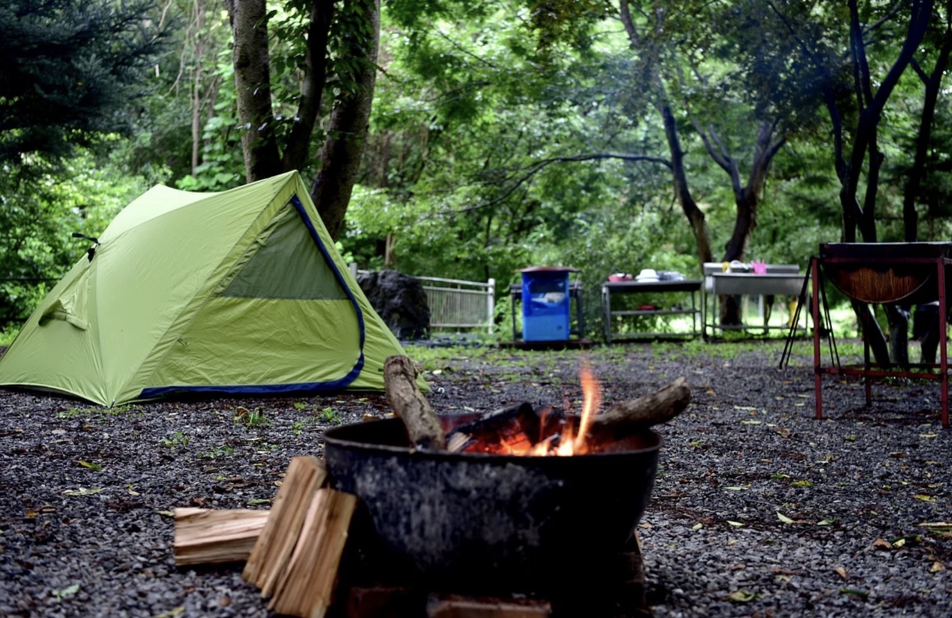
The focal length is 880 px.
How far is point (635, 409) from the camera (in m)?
2.484
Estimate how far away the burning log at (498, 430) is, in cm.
249.2
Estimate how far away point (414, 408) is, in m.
2.467
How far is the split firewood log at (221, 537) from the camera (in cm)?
241.2
